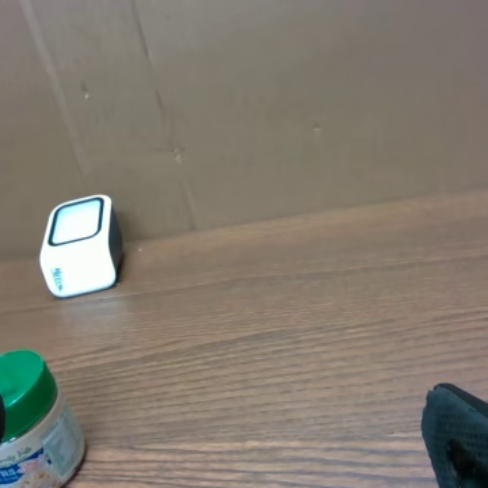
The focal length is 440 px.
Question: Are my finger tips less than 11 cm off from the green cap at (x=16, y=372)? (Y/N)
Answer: N

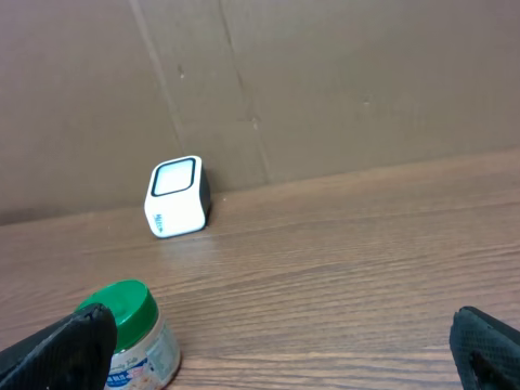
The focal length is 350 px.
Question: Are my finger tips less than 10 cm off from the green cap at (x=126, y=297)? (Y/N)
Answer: N

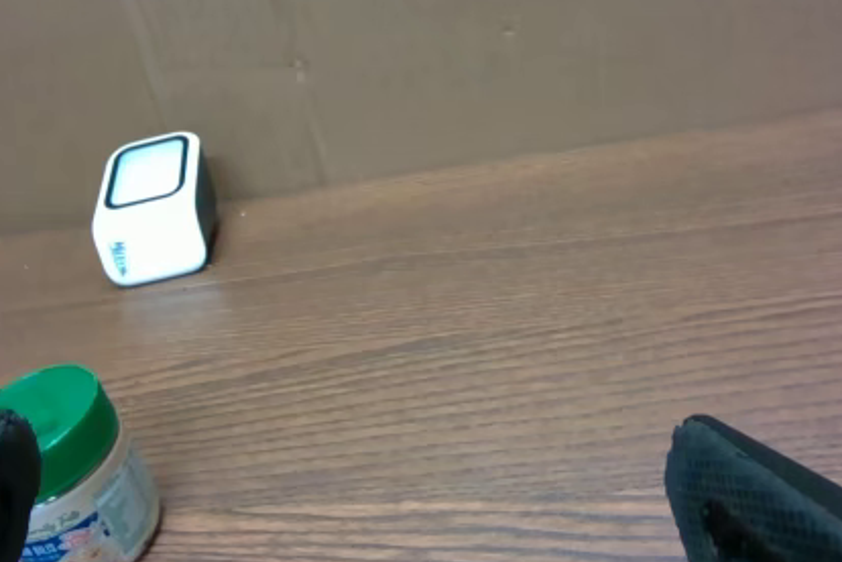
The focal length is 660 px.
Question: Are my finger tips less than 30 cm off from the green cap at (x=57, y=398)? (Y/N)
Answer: Y

